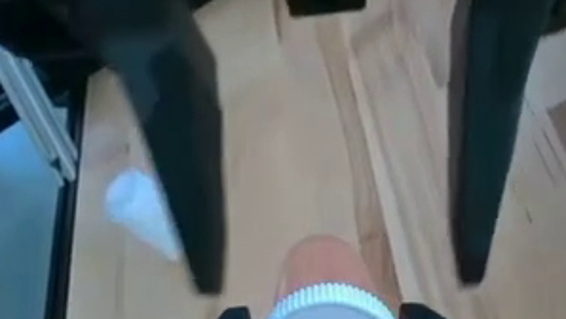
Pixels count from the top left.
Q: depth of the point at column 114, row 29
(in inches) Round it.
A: 5
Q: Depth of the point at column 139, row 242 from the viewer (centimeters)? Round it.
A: 39
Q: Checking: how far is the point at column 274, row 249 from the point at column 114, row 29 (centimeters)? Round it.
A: 23
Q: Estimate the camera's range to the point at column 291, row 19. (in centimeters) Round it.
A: 43
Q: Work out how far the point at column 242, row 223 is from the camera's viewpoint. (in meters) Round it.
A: 0.36
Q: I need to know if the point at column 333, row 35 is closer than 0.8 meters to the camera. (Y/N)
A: Y.
